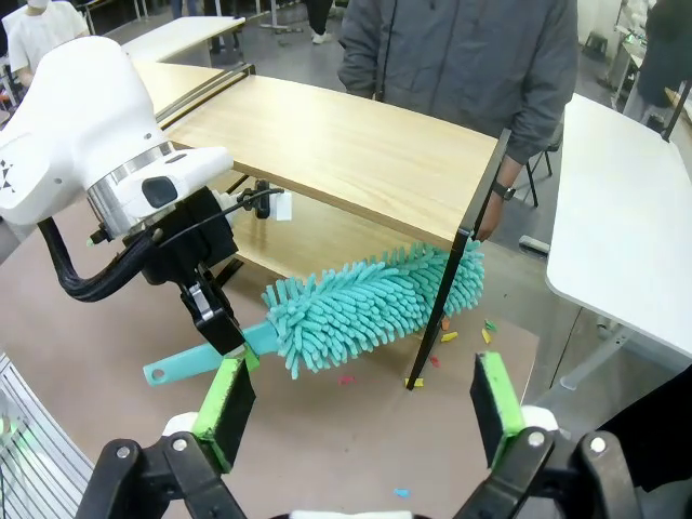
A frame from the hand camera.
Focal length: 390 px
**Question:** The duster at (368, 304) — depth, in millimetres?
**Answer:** 417 millimetres

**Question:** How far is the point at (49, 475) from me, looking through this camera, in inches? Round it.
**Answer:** 18 inches

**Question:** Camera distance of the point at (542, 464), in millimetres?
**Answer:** 77 millimetres

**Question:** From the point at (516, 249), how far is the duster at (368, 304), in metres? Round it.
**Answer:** 1.69 metres

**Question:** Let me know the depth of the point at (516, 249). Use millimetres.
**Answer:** 1873 millimetres

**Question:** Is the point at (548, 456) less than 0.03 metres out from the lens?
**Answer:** No

